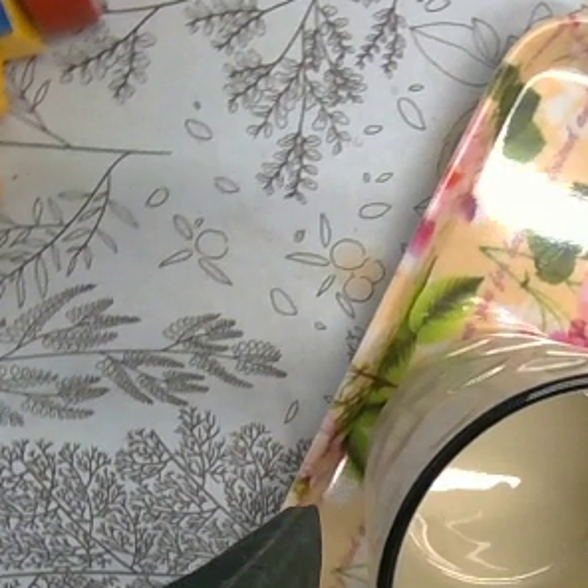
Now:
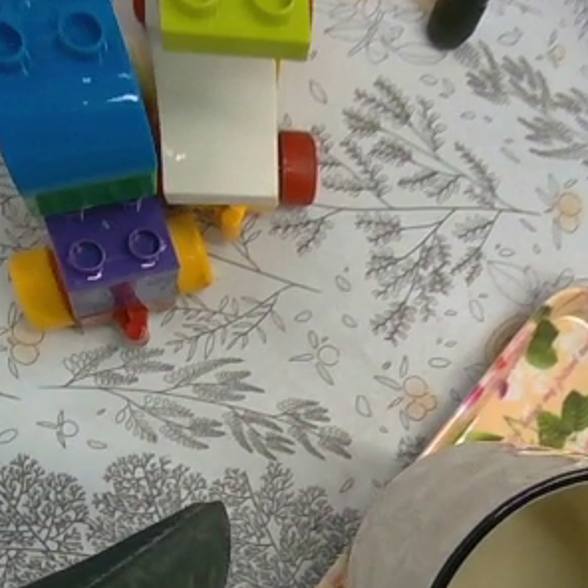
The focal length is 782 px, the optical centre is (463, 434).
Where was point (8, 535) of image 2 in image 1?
out of view
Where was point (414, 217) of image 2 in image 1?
out of view
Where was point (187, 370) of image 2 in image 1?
[25, 319]
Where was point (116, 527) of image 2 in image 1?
[18, 537]
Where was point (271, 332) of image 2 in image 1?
[119, 234]
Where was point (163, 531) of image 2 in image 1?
on the gripper
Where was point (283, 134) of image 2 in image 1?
out of view
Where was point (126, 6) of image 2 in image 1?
out of view
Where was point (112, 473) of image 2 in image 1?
out of view
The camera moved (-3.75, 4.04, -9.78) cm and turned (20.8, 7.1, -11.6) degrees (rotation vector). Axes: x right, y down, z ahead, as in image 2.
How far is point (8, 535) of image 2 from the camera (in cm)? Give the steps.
Same point in image 1: out of view, so can't triangulate
Depth ≈ 27.1 cm
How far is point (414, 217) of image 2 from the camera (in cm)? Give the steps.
Same point in image 1: out of view, so can't triangulate
Depth ≈ 31.9 cm
